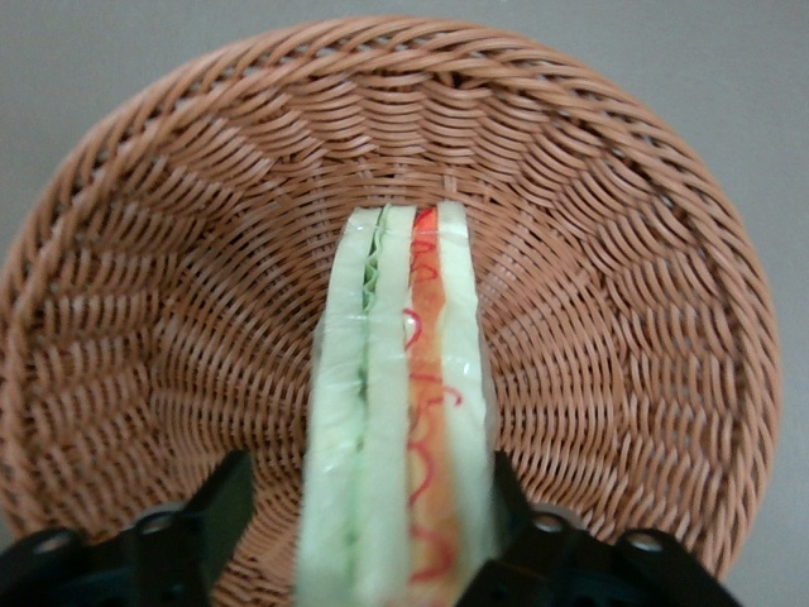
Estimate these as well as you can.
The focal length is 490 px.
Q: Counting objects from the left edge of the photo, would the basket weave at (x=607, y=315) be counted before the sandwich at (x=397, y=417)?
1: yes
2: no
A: 2
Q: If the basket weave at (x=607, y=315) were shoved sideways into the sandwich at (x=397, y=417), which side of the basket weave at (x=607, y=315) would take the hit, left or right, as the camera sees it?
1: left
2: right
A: 1
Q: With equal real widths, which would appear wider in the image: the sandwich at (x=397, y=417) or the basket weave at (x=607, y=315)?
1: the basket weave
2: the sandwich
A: 2
